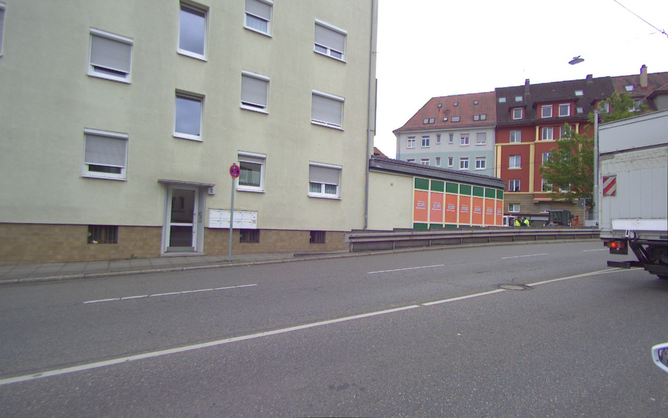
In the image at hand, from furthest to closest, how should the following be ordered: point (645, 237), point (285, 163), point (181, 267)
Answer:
point (285, 163), point (181, 267), point (645, 237)

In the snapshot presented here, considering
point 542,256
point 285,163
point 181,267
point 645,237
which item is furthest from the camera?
point 285,163

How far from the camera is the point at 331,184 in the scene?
15.0m

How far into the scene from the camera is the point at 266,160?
1311 centimetres

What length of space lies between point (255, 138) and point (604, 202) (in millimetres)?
10677

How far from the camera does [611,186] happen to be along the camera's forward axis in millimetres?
7349

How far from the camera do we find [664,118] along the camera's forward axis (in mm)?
6604

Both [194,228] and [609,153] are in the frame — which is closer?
[609,153]

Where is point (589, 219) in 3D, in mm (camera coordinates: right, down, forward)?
(5736, 174, 7752)

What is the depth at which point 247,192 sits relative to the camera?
41.7 feet

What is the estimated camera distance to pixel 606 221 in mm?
7380

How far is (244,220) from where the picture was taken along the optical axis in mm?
12539

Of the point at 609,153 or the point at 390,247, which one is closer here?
the point at 609,153

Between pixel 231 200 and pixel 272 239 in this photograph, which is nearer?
pixel 231 200

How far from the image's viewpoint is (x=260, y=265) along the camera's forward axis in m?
9.77

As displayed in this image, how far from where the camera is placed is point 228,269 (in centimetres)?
922

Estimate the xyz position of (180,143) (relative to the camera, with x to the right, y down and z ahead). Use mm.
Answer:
(-5229, -2180, 11450)

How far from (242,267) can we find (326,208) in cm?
584

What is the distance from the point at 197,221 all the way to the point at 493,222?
17.1m

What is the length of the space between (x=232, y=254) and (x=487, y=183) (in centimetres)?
1593

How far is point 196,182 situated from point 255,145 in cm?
259

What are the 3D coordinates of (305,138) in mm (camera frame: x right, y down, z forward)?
(-1284, -2878, 14047)

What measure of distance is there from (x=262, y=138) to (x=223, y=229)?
3570 millimetres
